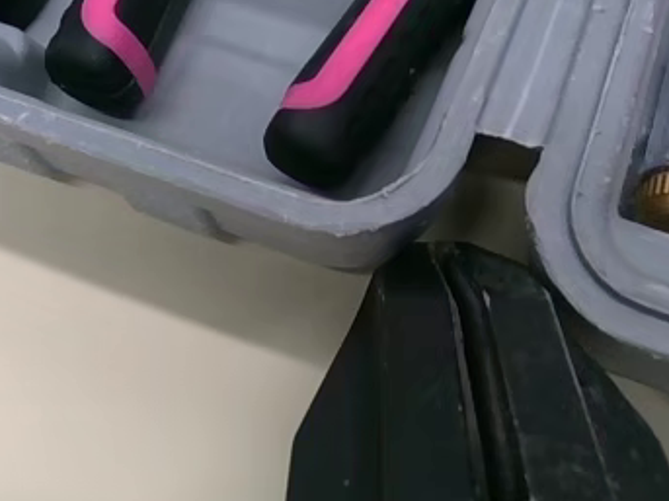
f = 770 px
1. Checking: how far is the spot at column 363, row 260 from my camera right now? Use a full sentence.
As far as I can tell, the spot at column 363, row 260 is 92 mm from the camera.
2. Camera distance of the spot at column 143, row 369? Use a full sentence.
The spot at column 143, row 369 appears at a camera distance of 101 mm.
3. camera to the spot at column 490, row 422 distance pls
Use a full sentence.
The scene depth at the spot at column 490, row 422 is 65 mm.
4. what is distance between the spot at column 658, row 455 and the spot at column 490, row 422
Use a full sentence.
A straight line from the spot at column 658, row 455 to the spot at column 490, row 422 would be 15 mm long.
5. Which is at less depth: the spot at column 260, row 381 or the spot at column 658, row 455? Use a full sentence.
Between the spot at column 658, row 455 and the spot at column 260, row 381, the nearer to the camera turns out to be the spot at column 658, row 455.
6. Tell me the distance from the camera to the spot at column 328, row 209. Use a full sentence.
The estimated depth of the spot at column 328, row 209 from the camera is 81 mm.
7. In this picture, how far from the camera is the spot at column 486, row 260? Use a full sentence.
The camera sees the spot at column 486, row 260 at a depth of 88 mm.
